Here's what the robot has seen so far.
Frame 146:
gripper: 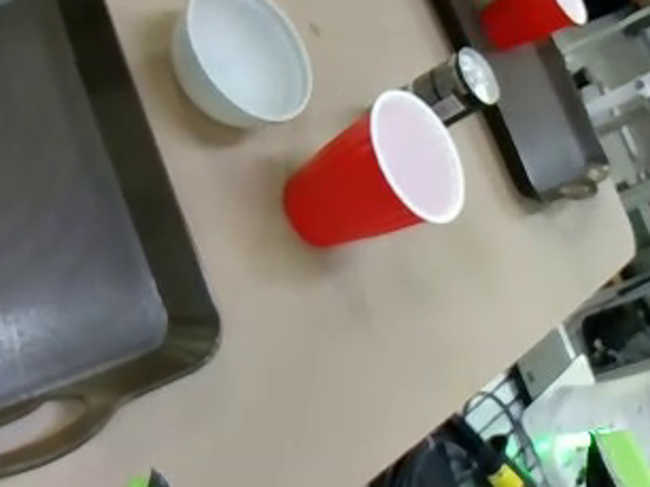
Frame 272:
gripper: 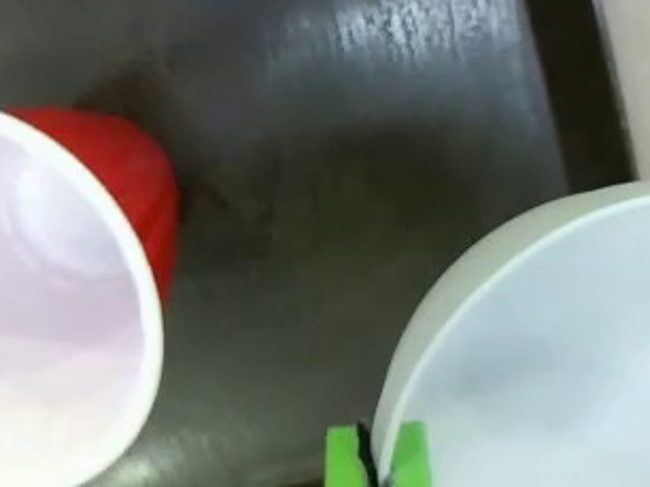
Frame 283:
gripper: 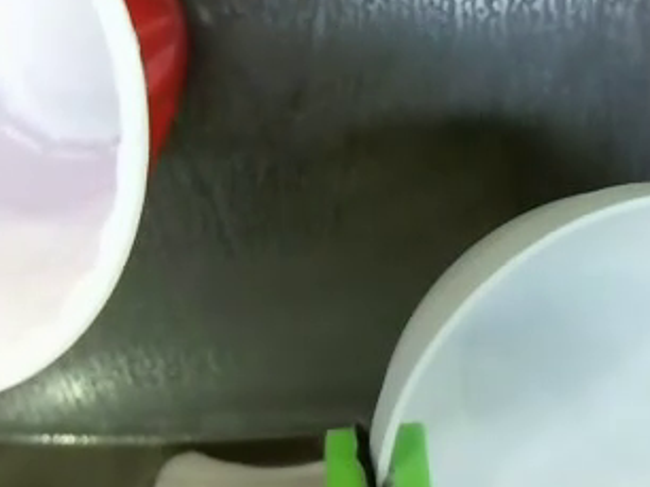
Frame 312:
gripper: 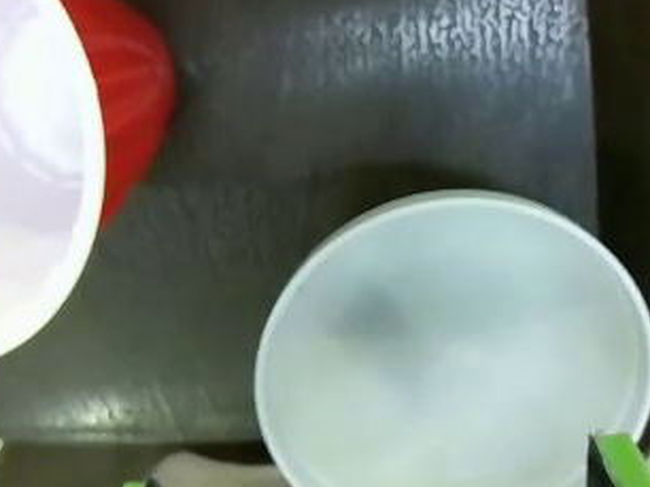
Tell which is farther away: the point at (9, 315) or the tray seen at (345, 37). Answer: The tray seen at (345, 37).
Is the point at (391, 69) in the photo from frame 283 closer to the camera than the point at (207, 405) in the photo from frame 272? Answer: Yes.
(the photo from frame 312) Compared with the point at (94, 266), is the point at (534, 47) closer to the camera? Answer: Yes.
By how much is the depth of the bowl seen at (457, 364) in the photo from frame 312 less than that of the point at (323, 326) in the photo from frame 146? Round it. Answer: 31 centimeters.
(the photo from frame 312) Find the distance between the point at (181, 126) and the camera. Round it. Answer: 24 centimeters.
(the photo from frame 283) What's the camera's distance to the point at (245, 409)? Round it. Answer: 24 centimeters.
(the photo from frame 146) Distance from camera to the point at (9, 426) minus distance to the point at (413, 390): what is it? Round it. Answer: -24 centimeters.
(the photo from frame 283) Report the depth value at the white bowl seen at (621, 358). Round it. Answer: 16 centimeters.
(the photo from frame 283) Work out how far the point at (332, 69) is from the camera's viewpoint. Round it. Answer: 20 centimeters.
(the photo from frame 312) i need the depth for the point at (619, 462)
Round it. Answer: 12 centimeters.
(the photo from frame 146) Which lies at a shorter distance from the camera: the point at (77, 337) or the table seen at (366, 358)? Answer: The point at (77, 337).
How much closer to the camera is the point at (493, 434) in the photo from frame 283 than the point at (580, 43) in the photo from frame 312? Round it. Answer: 6 centimeters.
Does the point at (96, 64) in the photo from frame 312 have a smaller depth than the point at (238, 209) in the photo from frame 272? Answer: Yes.
